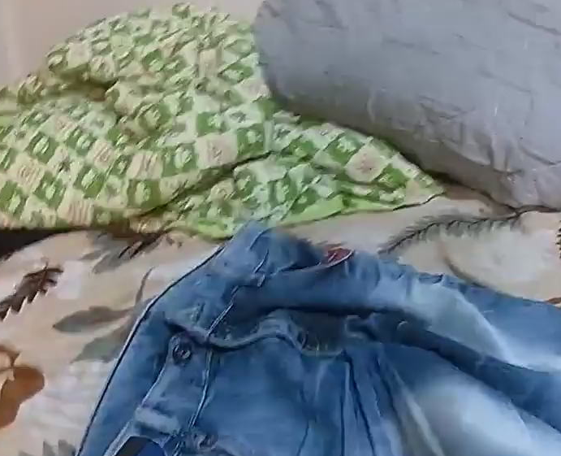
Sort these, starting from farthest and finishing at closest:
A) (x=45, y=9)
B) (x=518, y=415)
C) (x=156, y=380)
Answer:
(x=45, y=9) > (x=156, y=380) > (x=518, y=415)

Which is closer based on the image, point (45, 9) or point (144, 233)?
point (144, 233)

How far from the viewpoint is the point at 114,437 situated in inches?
11.85

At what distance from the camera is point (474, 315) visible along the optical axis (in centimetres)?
36.6

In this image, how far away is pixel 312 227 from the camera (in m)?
0.607

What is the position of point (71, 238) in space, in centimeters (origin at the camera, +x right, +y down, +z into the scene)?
(-27.6, 0.6, 61.7)

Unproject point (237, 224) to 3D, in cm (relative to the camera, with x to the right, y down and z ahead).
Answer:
(-5.2, -0.4, 59.9)

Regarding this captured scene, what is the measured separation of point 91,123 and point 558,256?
624 mm

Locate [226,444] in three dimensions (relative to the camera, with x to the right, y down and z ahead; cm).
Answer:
(-3.8, 13.3, 29.3)

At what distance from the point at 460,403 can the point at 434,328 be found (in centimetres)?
8.5

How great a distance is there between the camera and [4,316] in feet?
1.615

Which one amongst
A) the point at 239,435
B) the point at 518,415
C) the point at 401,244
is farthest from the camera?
the point at 401,244

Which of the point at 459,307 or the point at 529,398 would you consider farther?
the point at 459,307

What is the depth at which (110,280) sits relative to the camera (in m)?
0.533

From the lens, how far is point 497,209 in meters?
0.613

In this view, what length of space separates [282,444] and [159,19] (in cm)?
72.5

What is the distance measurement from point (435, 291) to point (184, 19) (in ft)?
2.107

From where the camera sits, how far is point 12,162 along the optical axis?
23.79 inches

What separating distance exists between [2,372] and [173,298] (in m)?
0.182

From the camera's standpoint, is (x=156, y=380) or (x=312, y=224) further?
(x=312, y=224)

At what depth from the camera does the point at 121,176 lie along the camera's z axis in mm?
609

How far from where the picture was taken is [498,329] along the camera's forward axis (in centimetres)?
39.2

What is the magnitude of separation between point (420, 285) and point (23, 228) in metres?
0.510
